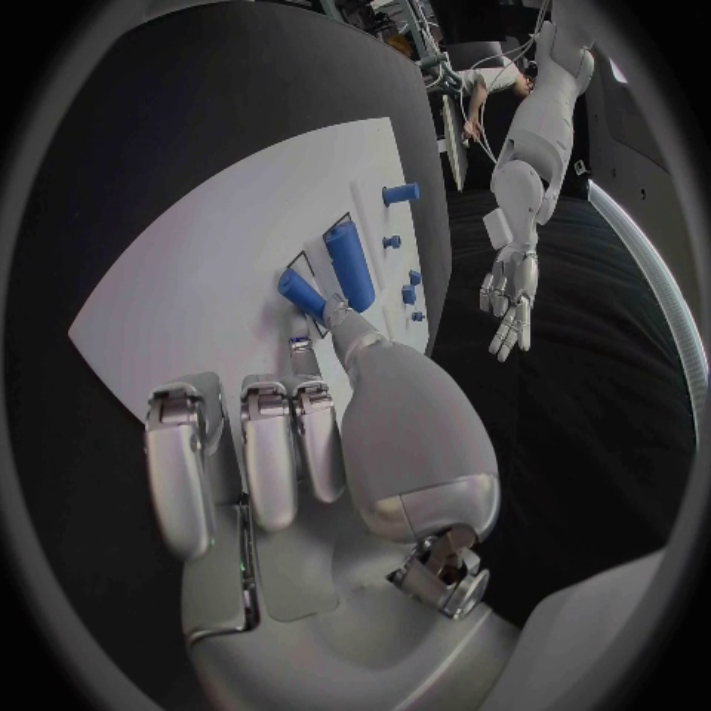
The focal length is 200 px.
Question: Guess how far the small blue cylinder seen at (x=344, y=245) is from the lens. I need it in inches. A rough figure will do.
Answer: The depth is 6 in.

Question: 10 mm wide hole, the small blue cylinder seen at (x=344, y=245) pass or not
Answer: nope

